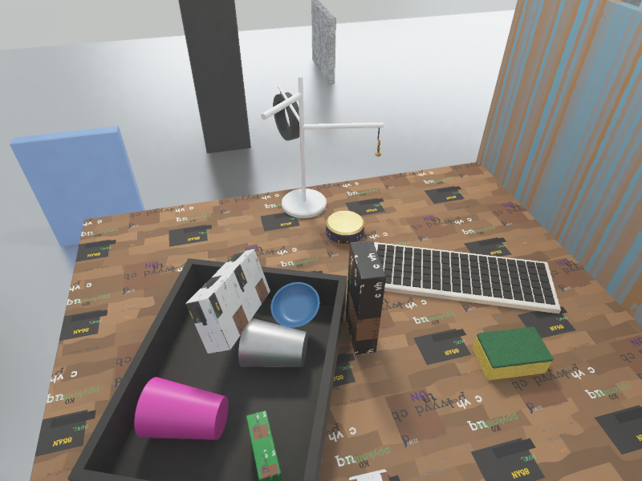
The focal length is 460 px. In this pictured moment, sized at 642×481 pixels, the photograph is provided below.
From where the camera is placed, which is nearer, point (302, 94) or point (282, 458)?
point (282, 458)

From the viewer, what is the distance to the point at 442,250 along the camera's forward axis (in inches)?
38.14

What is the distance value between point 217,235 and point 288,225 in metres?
0.160

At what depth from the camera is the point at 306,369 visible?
2.503 ft

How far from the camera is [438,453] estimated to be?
26.02 inches

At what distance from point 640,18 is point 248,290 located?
2.531 ft

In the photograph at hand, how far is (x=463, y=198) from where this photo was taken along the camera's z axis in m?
1.134

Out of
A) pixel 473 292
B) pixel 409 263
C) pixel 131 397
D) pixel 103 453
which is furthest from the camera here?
pixel 409 263

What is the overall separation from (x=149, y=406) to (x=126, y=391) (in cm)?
5.4

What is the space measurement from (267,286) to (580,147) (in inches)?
26.31

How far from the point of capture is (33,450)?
1450 mm

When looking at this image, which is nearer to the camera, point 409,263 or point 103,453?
point 103,453

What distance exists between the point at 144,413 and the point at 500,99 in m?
1.027

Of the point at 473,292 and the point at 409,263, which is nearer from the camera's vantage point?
the point at 473,292

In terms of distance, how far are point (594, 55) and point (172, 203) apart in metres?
2.066

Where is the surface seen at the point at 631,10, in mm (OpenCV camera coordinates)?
(509, -377, 752)

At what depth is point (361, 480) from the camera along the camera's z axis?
632 mm

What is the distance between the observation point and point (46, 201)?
2.008 metres

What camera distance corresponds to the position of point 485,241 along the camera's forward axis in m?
1.012

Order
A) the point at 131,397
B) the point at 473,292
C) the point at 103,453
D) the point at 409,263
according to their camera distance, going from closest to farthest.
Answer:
1. the point at 103,453
2. the point at 131,397
3. the point at 473,292
4. the point at 409,263

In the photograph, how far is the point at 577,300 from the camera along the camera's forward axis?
0.882 meters

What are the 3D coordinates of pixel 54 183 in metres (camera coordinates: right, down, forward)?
(-1.141, -0.243, 1.966)

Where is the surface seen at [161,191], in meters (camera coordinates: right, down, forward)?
(-0.877, -0.267, 2.524)
